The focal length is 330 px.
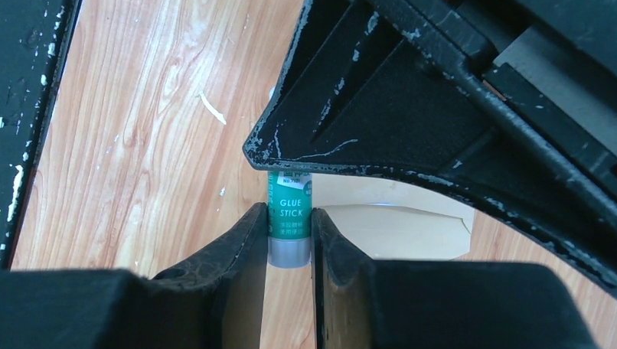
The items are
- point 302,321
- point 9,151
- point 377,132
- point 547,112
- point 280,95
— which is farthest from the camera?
point 302,321

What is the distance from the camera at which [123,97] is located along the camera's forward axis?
0.831ft

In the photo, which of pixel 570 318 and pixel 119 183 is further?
pixel 119 183

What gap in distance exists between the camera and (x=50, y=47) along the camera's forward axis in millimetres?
237

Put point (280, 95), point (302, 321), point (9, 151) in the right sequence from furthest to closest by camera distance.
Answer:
1. point (302, 321)
2. point (9, 151)
3. point (280, 95)

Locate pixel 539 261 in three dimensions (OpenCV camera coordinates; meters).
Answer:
(0.270, 0.102, 0.386)

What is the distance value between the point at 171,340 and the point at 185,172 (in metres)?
0.235

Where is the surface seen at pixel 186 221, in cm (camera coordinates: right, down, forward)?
(-10.3, 4.0, 27.5)

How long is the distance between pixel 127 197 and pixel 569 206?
27.8 centimetres

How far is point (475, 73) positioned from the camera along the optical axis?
0.068 meters

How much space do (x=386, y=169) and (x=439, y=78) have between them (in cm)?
2.7

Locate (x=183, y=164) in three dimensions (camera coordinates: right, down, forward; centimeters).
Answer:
(-10.4, -0.9, 27.0)

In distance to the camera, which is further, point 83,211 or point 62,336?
point 83,211

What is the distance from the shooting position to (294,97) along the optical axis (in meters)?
0.112

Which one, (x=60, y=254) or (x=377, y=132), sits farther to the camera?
(x=60, y=254)

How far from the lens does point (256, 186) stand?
288 millimetres

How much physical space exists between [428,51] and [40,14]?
289 millimetres

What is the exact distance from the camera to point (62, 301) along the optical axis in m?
0.031

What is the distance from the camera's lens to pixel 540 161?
0.065m

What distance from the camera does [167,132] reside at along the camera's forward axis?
0.867ft

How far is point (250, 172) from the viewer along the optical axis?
28.6 cm

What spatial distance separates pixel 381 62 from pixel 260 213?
7.5 cm

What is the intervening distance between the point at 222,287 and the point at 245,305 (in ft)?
0.111
